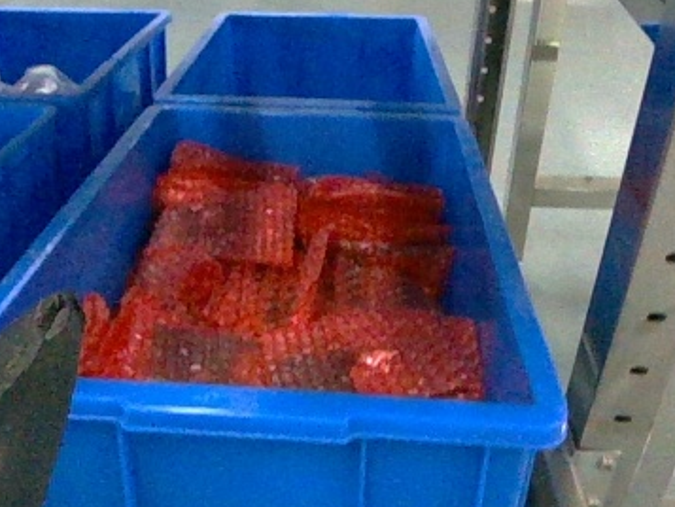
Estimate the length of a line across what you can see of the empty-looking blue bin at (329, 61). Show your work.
Actual size ~ 34.4 cm
Edges: (187, 55), (444, 66)
Size in the image = sqrt((444 - 187)**2 + (66 - 55)**2) = 257 px
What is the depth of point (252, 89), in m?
1.31
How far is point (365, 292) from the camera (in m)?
0.67
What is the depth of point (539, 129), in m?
1.10
